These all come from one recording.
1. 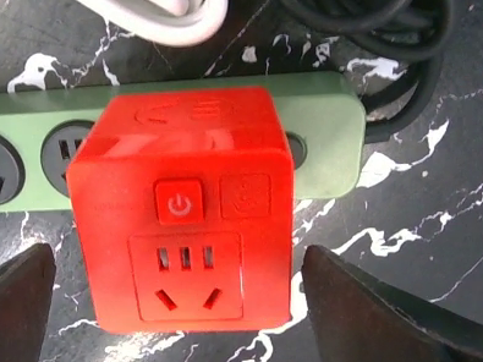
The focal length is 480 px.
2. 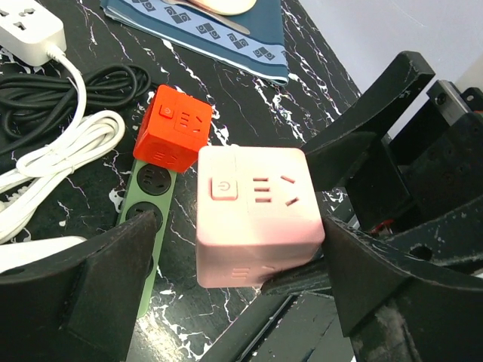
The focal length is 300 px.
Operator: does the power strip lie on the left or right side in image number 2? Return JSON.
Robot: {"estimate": "left"}
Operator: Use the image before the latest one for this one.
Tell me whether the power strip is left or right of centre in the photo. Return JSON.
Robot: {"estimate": "right"}
